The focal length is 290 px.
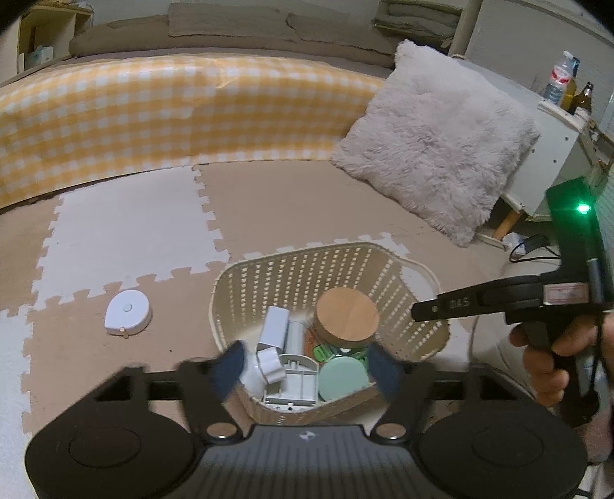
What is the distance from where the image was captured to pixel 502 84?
0.436 meters

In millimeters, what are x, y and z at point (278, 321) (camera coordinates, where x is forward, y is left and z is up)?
(279, 27, -41)

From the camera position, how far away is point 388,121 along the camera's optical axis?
20.35 inches

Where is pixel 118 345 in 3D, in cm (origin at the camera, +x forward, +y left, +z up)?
(25.7, 20.3, -7.1)

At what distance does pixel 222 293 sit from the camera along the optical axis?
0.235 meters

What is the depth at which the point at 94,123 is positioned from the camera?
0.343m

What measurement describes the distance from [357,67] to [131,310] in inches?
70.88

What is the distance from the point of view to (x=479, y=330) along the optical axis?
340mm

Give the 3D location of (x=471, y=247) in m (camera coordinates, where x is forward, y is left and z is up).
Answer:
(0.552, -0.364, 0.072)

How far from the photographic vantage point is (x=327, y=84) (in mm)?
485

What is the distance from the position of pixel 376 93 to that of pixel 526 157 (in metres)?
0.377

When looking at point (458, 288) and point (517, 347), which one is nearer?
point (517, 347)

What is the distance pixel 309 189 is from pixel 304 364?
372 millimetres

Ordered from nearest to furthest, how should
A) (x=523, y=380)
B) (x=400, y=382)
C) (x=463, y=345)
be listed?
(x=400, y=382)
(x=523, y=380)
(x=463, y=345)

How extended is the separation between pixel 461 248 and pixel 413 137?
24.6 centimetres

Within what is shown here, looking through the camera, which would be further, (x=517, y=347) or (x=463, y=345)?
(x=463, y=345)

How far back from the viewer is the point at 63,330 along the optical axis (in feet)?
0.797

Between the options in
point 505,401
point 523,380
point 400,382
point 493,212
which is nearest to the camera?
point 505,401

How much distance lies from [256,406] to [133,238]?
1.070 feet

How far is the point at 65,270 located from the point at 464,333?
583 millimetres

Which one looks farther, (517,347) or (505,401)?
(517,347)

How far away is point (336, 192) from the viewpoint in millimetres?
558

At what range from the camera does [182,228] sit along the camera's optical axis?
15.57 inches
